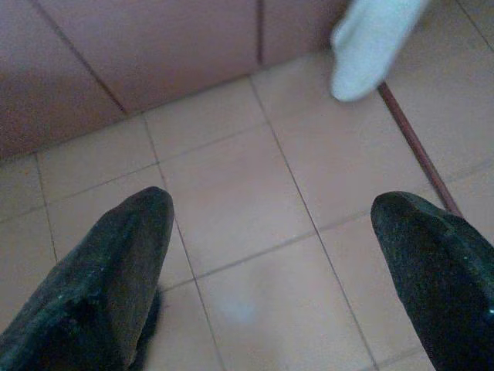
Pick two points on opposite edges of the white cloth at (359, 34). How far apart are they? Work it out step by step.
Real span ≈ 13.6 cm
Endpoints: (338, 22), (395, 56)
Span in the image = √((395 - 338)² + (56 - 22)²) = 66 px
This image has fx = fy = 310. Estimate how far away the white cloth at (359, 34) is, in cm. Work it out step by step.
Depth = focal length × real span / span in the image = 310 × 13.6 / 66 = 63.9 cm
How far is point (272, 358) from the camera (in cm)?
64.6
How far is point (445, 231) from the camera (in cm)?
6.8
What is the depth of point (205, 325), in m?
0.675
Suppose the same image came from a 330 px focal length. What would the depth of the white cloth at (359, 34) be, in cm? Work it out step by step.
Depth = focal length × real span / span in the image = 330 × 13.6 / 66 = 68.0 cm
